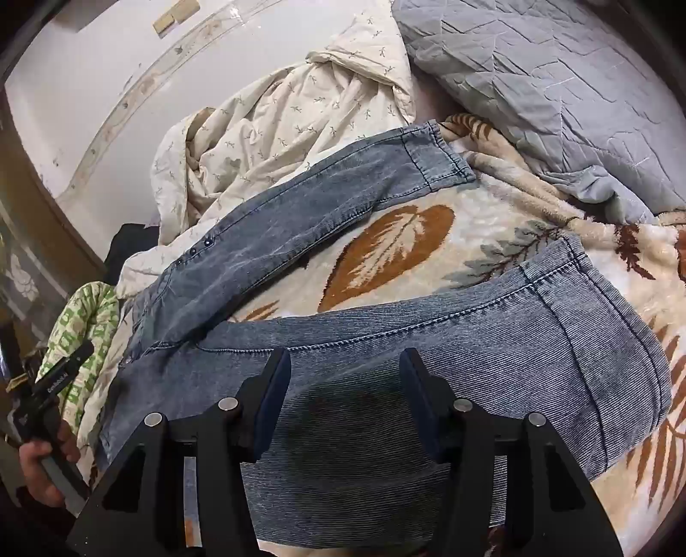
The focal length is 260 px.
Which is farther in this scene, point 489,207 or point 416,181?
point 416,181

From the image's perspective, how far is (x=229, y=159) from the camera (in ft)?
1.456

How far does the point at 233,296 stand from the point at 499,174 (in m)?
0.326

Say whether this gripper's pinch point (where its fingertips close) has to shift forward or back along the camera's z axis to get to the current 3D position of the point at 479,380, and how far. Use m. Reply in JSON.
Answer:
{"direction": "back", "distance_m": 0.019}

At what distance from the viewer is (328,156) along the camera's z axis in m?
0.386

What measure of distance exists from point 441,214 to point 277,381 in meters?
0.239

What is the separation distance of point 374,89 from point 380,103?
0.111ft

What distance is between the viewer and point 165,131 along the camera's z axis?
635mm

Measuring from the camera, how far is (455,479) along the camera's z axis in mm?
47

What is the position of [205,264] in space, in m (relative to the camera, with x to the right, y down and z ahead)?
(-0.205, -0.032, 0.359)

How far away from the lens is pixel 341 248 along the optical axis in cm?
29.2

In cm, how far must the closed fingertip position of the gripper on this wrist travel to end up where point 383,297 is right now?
10.5

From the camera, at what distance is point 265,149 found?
1.421 feet

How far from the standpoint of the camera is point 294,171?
39.6 centimetres

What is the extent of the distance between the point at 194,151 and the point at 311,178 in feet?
1.053

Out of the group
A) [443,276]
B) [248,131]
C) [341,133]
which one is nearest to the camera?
[443,276]

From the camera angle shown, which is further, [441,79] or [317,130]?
[317,130]

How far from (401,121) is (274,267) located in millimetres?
288

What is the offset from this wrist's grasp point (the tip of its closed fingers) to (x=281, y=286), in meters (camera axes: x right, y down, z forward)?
(-0.068, -0.035, 0.162)

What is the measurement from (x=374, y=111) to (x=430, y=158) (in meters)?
0.126

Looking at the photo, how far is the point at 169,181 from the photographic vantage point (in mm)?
442

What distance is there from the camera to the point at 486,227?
22.1cm

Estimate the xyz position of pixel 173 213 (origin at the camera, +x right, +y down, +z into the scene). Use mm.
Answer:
(-356, -154, 462)

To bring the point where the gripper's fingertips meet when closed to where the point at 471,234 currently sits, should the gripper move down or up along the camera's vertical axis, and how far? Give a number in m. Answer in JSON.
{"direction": "up", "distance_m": 0.085}

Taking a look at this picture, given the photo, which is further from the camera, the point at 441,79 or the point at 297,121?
the point at 297,121

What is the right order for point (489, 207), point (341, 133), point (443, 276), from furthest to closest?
point (341, 133) > point (489, 207) > point (443, 276)

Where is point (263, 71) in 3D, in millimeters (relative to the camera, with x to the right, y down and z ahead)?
(-219, -605, 535)
